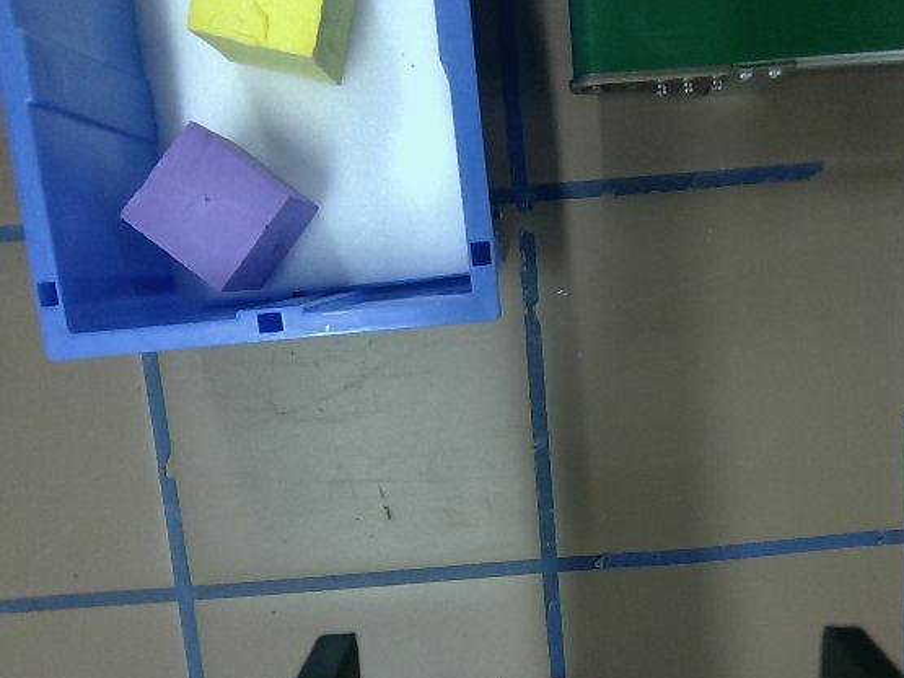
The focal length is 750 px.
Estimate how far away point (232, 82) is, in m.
0.42
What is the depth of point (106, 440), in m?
0.48
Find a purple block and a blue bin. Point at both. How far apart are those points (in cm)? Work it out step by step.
Purple block: at (212, 206), depth ≈ 36.5 cm
Blue bin: at (82, 114), depth ≈ 35.2 cm
Offset across the image ≈ 6.9 cm
Depth offset = 36.5 - 35.2 = 1.3 cm
Total distance = sqrt(offset across the image^2 + depth offset^2) = sqrt(6.9^2 + 1.3^2) = 7.0 cm
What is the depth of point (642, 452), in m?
0.48
